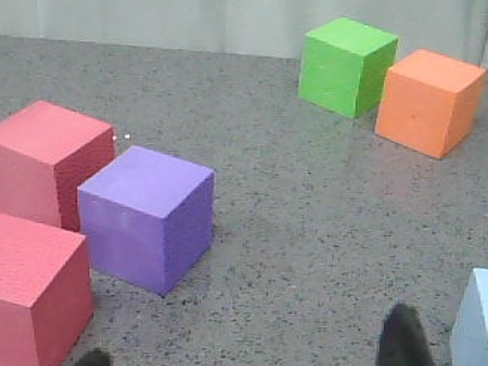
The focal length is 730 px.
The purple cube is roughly ninety-one millimetres across.
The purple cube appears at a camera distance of four hundred seventeen millimetres.
